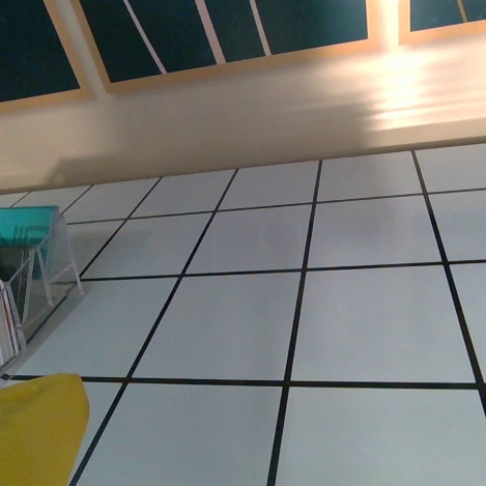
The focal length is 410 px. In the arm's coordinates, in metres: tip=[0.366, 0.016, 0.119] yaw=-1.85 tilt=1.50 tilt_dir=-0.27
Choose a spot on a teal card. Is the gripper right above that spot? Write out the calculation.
Teal card: at (9, 230)
Where the gripper would land: below the picture
Error right in the picture: about -0.219 m
Error up in the picture: about 0.213 m
Picture right, in the arm's axes = (cos(yaw), sin(yaw)) = (cos(-1.85), sin(-1.85)) = (-0.276, -0.961)
Picture up, in the arm's axes = (-sin(yaw), cos(yaw)) = (0.961, -0.276)
Move = error right * picture right + error up * picture up = -0.219 * (-0.276, -0.961) + 0.213 * (0.961, -0.276) = (0.265, 0.152) m
New position = tip + move = (0.366, 0.016) + (0.265, 0.152) = (0.631, 0.168) m
Length of the move = sqrt(0.265^2 + 0.152^2) = 0.305 m
Lined up (within 0.02 m)? 0.305 >= 0.02, so no
